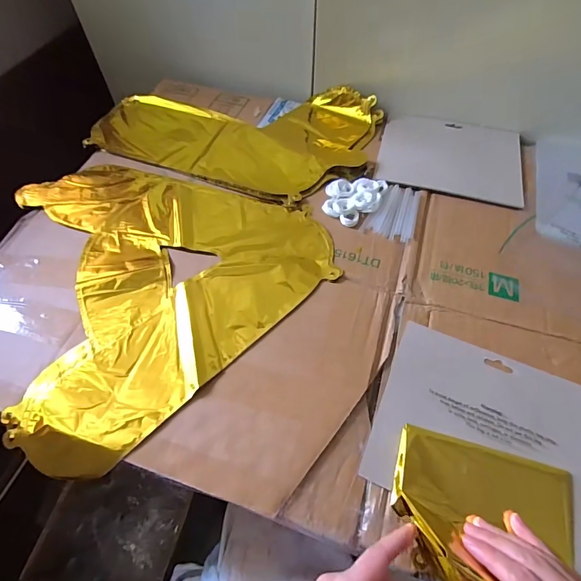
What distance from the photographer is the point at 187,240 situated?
47.1 cm

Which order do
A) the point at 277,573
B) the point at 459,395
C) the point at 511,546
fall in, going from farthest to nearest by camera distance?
1. the point at 277,573
2. the point at 459,395
3. the point at 511,546

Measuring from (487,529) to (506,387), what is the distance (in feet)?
0.43

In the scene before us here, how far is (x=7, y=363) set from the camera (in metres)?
0.39

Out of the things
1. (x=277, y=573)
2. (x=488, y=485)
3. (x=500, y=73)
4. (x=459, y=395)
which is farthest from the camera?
(x=500, y=73)

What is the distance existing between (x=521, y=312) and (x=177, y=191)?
44.6 cm

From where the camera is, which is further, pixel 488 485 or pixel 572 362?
pixel 572 362

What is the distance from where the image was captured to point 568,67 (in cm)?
54.9

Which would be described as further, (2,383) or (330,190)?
(330,190)

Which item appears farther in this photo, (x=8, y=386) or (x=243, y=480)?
(x=8, y=386)

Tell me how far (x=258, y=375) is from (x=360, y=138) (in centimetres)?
40.1

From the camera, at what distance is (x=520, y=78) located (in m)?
0.59

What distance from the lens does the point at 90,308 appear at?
419 millimetres

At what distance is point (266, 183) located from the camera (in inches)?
20.88

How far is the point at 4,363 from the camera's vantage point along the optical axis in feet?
1.29

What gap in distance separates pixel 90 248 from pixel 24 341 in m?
0.13

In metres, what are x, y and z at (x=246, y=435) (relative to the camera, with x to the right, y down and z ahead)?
(-0.040, 0.132, 0.353)

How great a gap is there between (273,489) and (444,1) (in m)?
0.71

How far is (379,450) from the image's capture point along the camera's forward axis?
347mm

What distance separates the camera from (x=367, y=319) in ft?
1.37

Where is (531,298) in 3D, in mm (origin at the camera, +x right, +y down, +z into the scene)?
(269, 9, 430)

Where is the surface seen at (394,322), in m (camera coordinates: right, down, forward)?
(0.112, 0.035, 0.416)

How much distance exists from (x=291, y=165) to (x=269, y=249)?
15.0cm
